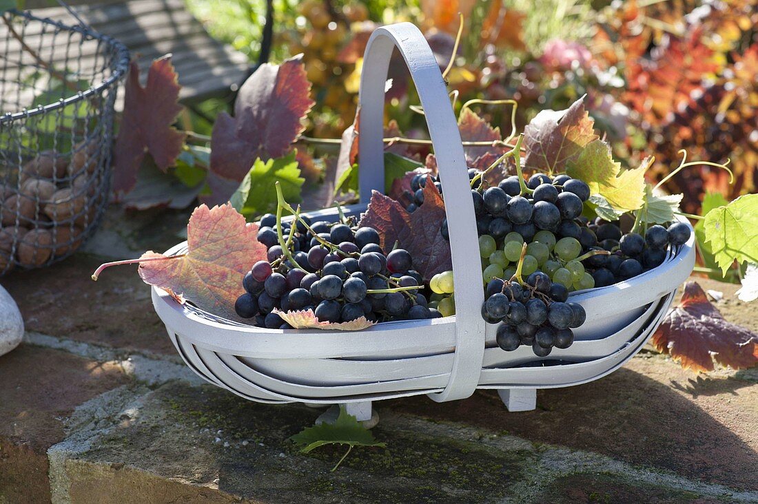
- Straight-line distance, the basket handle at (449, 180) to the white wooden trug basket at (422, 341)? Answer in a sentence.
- The distance separating the basket handle at (449, 180) and the white wooden trug basket at (422, 341) is roughly 0.113 metres.
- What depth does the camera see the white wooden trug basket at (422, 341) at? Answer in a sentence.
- The white wooden trug basket at (422, 341) sits 0.802 metres from the camera.
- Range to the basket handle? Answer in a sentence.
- Judging by eye, the basket handle is 0.794 metres from the camera.
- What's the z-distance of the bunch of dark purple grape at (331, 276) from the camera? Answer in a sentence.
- The bunch of dark purple grape at (331, 276) lies at roughly 0.823 metres from the camera.
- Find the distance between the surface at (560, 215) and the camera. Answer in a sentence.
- Relative to the camera, the surface at (560, 215) sits at a depth of 0.867 metres.
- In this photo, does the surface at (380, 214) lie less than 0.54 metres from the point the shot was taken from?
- no
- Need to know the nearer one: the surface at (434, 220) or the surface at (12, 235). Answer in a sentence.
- Between the surface at (12, 235) and the surface at (434, 220), the nearer to the camera turns out to be the surface at (434, 220).
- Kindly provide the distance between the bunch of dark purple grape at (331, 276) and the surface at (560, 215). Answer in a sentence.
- Measured point to point, the bunch of dark purple grape at (331, 276) and the surface at (560, 215) are 0.182 metres apart.
